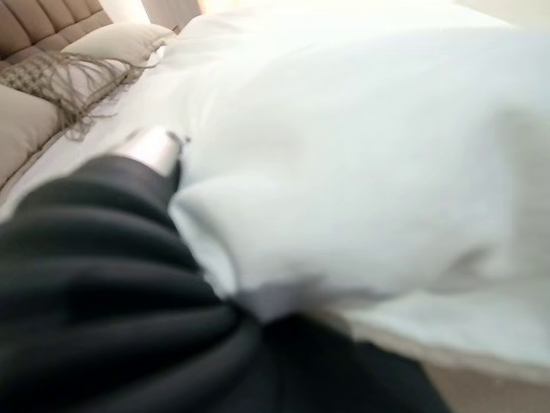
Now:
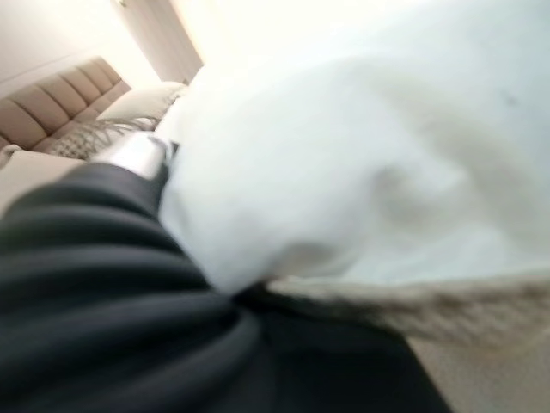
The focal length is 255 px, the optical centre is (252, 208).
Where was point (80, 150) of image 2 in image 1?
[34, 83]
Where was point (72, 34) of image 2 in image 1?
out of view
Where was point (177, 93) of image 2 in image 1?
[163, 40]
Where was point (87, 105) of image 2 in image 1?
[55, 31]
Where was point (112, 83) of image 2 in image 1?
[90, 12]
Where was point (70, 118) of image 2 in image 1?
[32, 42]
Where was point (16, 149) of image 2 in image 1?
out of view
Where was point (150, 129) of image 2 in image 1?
[123, 77]
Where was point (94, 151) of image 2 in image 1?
[51, 88]
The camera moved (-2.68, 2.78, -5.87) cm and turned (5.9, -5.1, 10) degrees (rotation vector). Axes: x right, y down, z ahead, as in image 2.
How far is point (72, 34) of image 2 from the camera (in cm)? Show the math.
Same point in image 1: out of view, so can't triangulate
Estimated depth ≈ 151.7 cm
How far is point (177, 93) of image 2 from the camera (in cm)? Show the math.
Same point in image 1: (163, 40)
Lens distortion: small
With the camera's turn undone = (163, 40) rotated by (-5.9, 5.1, -10) degrees = (169, 94)
Shift in x = 169 - 177 = -8 px, too small to triangulate
Estimated depth ≈ 147.7 cm
